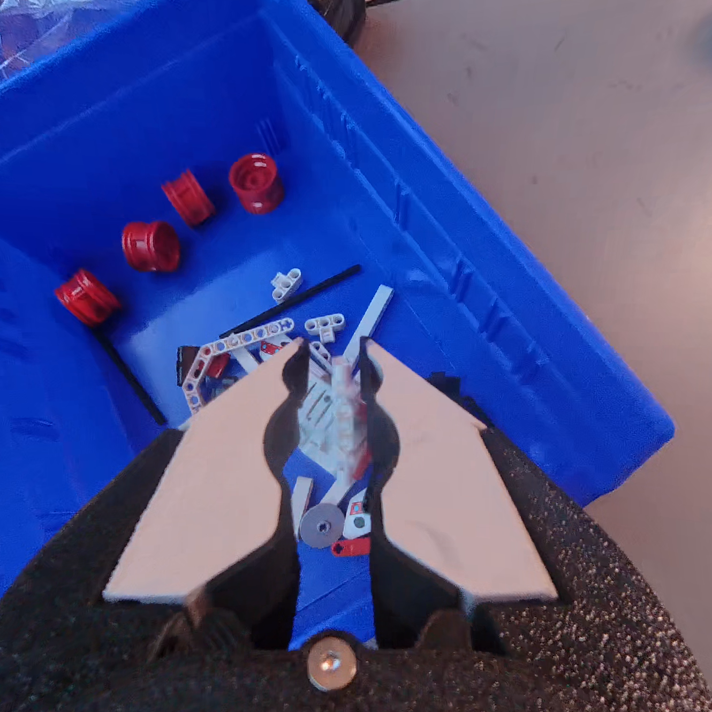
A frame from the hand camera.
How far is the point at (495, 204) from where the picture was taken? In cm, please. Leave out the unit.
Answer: 27.8
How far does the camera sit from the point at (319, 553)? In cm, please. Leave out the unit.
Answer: 21.4
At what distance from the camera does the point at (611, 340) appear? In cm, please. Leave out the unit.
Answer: 24.0
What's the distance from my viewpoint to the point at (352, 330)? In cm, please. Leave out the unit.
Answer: 25.9
